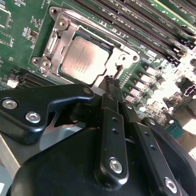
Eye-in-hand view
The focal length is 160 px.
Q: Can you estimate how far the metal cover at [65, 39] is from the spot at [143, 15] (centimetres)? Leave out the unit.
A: 8
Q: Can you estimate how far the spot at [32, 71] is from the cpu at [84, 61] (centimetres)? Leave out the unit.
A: 6
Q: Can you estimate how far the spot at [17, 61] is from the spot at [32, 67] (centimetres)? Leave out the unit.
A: 2
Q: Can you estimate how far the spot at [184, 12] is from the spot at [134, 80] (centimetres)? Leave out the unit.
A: 8
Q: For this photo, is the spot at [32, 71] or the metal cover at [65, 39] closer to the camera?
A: metal cover at [65, 39]
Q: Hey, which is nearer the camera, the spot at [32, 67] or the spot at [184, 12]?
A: spot at [184, 12]
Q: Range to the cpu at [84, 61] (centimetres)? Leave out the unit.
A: 17
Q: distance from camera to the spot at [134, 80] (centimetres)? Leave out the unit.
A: 19
